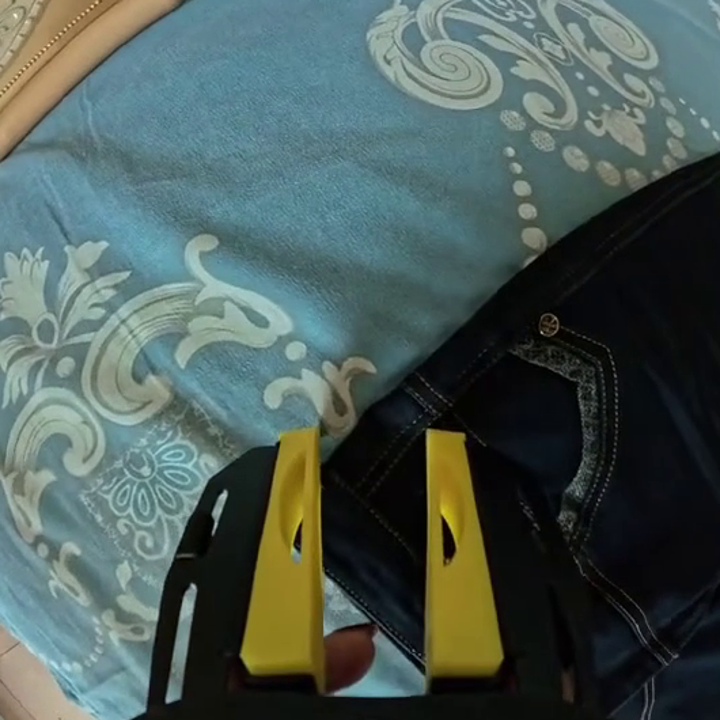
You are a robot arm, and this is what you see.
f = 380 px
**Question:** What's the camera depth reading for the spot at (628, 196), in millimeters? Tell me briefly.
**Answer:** Estimated at 207 millimeters.

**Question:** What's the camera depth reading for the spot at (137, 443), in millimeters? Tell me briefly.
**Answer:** Estimated at 209 millimeters.

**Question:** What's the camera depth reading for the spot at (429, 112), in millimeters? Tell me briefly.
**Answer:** Estimated at 219 millimeters.

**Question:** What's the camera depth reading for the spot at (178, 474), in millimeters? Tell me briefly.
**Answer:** Estimated at 208 millimeters.

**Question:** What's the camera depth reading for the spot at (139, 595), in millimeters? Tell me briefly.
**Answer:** Estimated at 202 millimeters.

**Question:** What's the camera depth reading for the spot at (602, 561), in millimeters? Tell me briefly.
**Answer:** Estimated at 188 millimeters.

